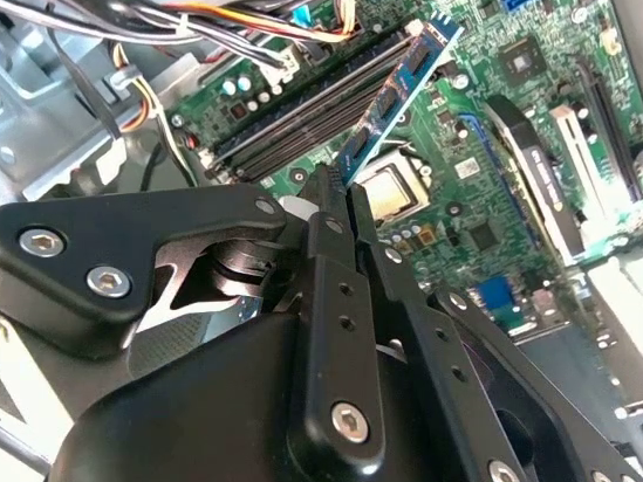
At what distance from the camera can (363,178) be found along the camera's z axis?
30.1 centimetres

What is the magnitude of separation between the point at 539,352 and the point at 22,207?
1.017 feet

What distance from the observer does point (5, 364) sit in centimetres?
7.5

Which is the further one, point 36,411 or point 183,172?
point 183,172

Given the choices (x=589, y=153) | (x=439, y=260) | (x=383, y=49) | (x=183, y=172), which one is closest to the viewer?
(x=383, y=49)

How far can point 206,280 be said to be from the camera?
0.378 feet

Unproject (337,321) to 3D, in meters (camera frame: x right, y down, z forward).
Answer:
(0.003, 0.015, 0.086)

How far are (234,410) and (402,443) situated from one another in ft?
0.092

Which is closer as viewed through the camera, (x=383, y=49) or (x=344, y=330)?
(x=344, y=330)

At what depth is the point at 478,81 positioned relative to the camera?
26.8cm

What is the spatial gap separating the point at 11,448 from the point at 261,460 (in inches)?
9.10

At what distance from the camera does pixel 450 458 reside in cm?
7.3

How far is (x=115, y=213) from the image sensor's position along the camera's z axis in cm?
8.8

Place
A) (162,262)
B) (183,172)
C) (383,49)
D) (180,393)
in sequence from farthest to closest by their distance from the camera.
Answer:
1. (183,172)
2. (383,49)
3. (162,262)
4. (180,393)

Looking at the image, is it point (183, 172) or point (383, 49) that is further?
point (183, 172)

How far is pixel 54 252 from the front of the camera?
0.242 feet

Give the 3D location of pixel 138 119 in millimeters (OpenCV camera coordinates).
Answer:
(-107, -71, 264)

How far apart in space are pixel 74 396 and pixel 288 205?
8.3 centimetres

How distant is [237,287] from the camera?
117 mm

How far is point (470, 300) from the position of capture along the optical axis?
12.7cm

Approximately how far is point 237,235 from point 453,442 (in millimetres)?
62

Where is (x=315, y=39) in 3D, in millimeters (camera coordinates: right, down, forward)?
(-3, -97, 219)

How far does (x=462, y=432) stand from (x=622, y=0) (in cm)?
25.1
